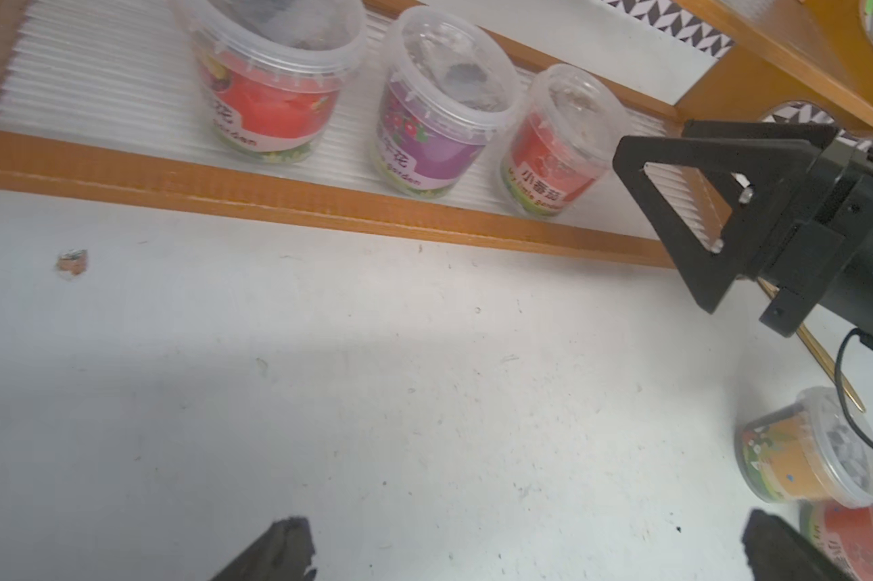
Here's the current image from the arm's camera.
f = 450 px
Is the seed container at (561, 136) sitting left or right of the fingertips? Right, no doubt.
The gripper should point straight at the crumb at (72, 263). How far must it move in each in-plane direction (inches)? Correction is 6.7 in to the left and 0.4 in up.
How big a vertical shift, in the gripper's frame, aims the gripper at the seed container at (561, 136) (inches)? You need 1.5 in up.
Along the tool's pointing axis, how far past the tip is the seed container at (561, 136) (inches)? 7.6 in or so.
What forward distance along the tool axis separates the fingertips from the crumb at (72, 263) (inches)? 3.8 in ahead.
